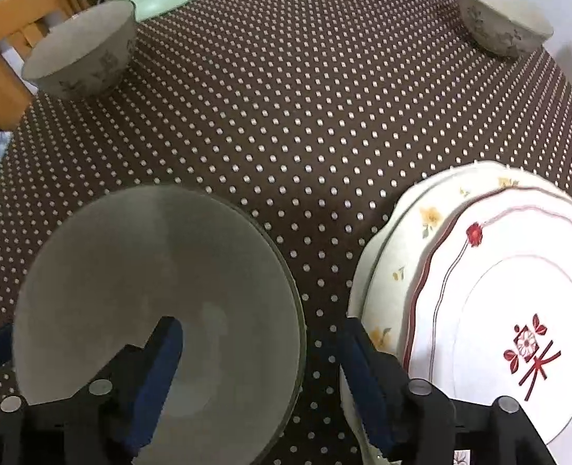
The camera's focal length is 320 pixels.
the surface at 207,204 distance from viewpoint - 12.1 centimeters
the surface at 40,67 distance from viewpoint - 21.4 centimeters
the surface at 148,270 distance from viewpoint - 13.5 centimeters
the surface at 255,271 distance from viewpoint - 11.6 centimeters
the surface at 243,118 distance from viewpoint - 23.1 centimeters
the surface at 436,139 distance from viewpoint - 22.1 centimeters
